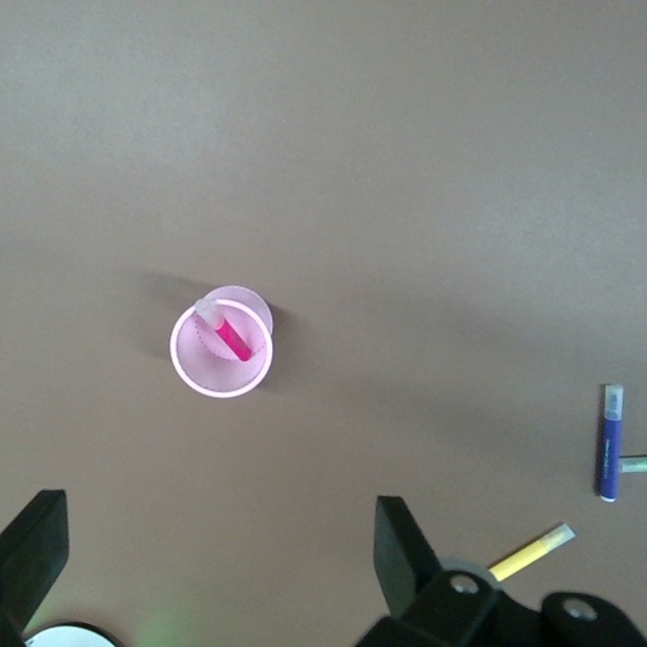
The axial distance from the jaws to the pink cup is 35.9 cm.
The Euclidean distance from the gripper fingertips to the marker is 33.2 cm.
